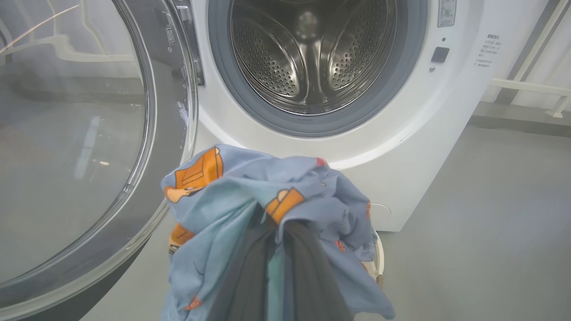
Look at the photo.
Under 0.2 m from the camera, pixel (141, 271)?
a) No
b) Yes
a
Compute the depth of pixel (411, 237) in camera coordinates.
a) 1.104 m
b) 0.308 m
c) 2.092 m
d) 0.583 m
d
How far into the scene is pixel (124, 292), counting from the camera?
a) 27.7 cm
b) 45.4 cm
b
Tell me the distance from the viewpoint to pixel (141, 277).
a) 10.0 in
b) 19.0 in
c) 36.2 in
b
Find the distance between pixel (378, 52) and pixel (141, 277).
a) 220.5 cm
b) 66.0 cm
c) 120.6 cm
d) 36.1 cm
b
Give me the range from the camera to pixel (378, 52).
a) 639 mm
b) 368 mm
b
